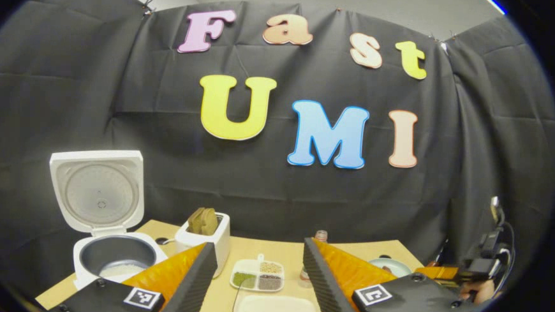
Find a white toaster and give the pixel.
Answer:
(205, 239)

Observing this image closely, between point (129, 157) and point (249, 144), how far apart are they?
550 mm

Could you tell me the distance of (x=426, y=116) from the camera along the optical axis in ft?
2.75

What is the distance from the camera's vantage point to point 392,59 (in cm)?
84.2

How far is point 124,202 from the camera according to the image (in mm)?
442

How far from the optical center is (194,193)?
902 mm

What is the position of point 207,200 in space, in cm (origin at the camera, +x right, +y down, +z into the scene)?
(-33.3, 24.0, 90.9)

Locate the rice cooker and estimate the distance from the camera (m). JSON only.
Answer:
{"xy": [117, 255], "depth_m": 0.393}

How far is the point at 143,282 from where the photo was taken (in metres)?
0.07

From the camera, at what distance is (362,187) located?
0.90m

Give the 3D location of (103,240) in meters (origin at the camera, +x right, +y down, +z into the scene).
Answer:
(-0.477, 0.275, 0.364)

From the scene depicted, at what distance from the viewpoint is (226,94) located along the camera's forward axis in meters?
0.89

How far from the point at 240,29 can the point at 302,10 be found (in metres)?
0.37

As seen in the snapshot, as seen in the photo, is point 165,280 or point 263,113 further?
point 263,113

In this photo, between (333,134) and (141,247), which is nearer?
(141,247)

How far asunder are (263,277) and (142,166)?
545 millimetres

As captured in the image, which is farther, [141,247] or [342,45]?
[342,45]

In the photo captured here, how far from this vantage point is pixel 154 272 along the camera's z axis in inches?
3.25

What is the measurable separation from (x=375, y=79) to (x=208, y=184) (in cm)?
99.7
